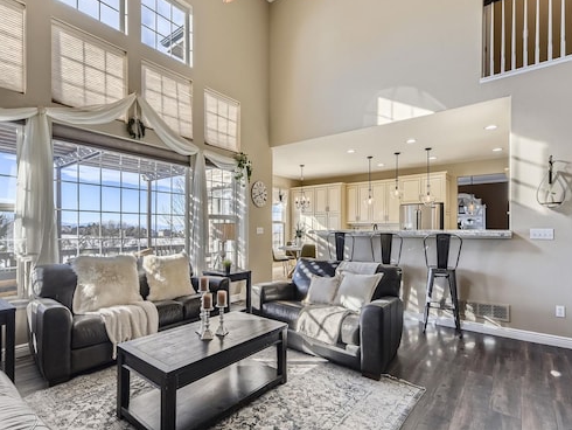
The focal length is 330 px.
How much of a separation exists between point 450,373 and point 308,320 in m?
1.22

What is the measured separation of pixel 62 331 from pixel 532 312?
4604 mm

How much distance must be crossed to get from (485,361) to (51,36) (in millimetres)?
5274

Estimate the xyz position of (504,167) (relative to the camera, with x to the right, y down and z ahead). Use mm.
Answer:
(4438, -945, 7135)

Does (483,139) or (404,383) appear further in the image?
(483,139)

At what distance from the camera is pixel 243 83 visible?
5.60m

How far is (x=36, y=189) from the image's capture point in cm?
291

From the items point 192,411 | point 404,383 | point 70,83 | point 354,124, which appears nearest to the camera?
point 192,411

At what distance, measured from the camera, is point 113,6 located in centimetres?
388

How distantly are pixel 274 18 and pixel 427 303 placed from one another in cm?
552

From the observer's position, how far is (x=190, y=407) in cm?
197

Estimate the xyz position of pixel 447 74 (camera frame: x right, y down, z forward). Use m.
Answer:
(1.97, -1.73, 4.30)

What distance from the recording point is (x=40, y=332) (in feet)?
7.32

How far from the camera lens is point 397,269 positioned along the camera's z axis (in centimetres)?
328

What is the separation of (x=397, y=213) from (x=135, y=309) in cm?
644

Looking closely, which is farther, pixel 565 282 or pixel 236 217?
pixel 236 217

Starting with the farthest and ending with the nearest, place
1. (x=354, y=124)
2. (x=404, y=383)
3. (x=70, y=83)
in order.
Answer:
(x=354, y=124)
(x=70, y=83)
(x=404, y=383)

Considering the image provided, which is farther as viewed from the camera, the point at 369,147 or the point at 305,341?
the point at 369,147

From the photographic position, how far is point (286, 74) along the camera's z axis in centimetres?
593

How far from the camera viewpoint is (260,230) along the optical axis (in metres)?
5.81

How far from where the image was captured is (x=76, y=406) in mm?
2020

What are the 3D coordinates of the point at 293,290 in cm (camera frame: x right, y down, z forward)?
(7, 85, 364)

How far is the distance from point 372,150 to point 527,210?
286 centimetres
